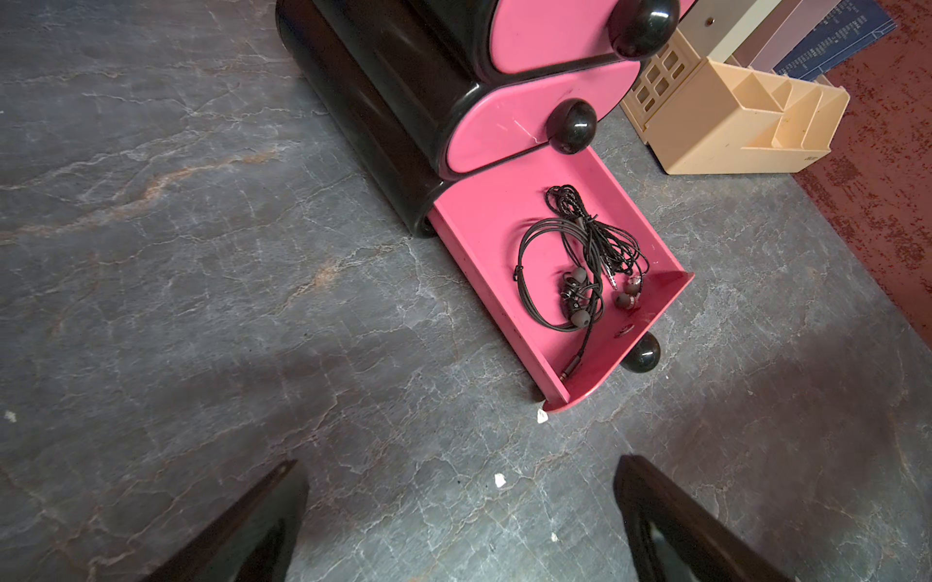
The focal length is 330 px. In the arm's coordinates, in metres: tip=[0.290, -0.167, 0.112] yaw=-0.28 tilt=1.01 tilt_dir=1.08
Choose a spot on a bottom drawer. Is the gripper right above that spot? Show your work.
Bottom drawer: at (487, 209)
Spot straight below the gripper: (403, 476)
Offset right in the image ≈ 0.049 m
Offset up in the image ≈ 0.177 m
Image right, in the arm's axes = (cos(yaw), sin(yaw)) = (cos(-0.28), sin(-0.28)) = (0.961, -0.276)
Image up, in the arm's axes = (-sin(yaw), cos(yaw)) = (0.276, 0.961)
Move = offset right × image right + offset up × image up = 0.049 × (0.961, -0.276) + 0.177 × (0.276, 0.961) = (0.096, 0.157) m
New position = tip + move = (0.290, -0.167) + (0.096, 0.157) = (0.386, -0.010) m
Distance to move = √(0.096² + 0.157²) = 0.184 m
Lined up (within 0.02 m)? 0.184 ≥ 0.02, so no
